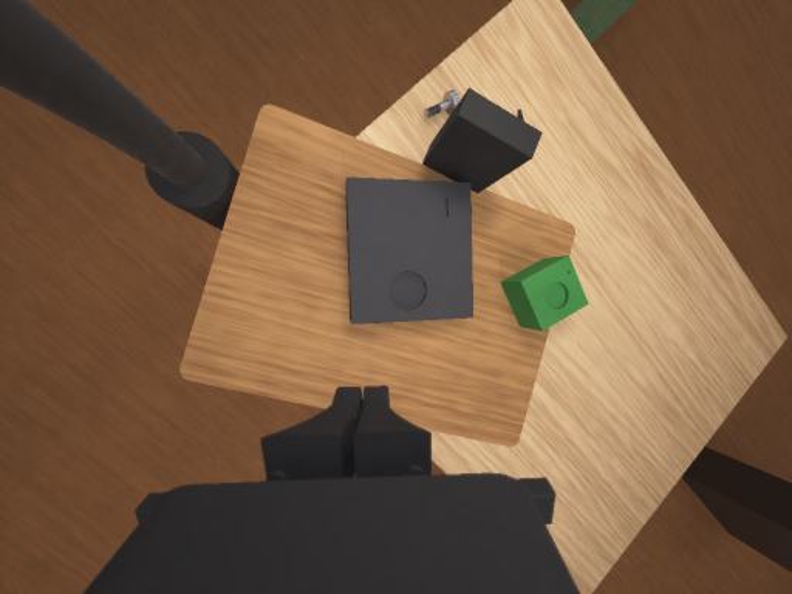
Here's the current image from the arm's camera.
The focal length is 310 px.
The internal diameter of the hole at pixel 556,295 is 3.9 cm.
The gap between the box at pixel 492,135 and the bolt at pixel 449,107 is 3.0 cm.
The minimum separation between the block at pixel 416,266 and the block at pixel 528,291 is 5.9 cm.
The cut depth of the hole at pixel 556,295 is 0.6 cm.
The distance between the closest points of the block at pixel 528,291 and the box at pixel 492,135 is 13.5 cm.
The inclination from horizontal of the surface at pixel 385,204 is 0°.
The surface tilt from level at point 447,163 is 90°.
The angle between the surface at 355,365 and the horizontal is 0°.
